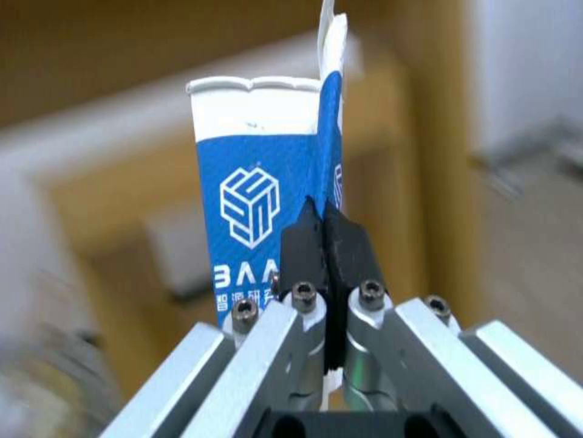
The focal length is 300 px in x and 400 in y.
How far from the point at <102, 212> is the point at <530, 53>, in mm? Approximately 1695 mm.
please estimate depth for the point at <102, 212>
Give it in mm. Approximately 447 mm.
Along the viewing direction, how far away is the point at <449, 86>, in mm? Approximately 531 mm.
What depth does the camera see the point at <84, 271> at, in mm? Approximately 453 mm.
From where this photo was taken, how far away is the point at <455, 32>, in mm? Approximately 495 mm.
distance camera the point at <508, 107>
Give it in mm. Approximately 1334 mm.
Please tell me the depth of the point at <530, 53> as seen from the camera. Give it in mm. Approximately 1306 mm.
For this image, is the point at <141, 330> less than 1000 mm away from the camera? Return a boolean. True
